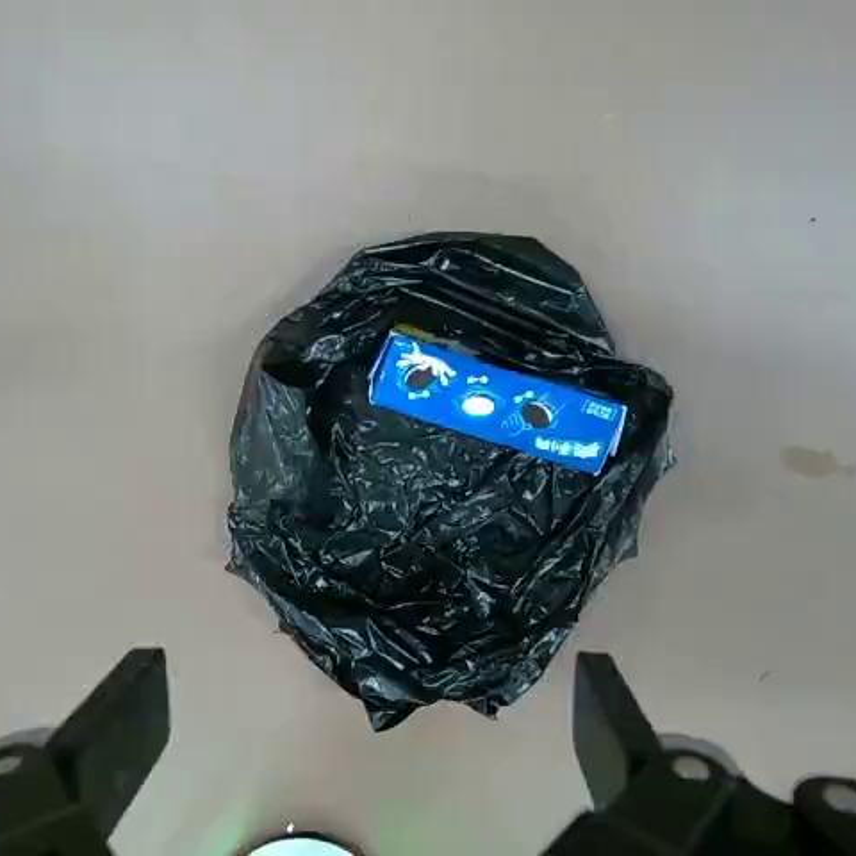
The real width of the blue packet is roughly 2 inches.
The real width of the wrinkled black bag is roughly 13 inches.
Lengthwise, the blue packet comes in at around 7 inches.
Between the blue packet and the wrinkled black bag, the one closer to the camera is the blue packet.
